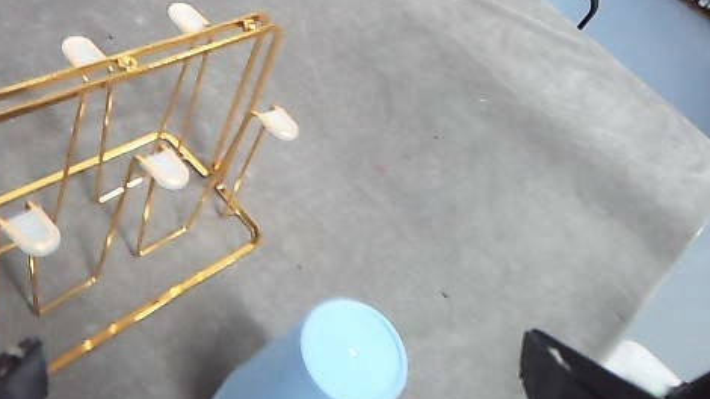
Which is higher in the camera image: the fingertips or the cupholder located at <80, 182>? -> the cupholder located at <80, 182>
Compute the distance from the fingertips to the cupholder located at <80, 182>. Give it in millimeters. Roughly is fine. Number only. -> 434
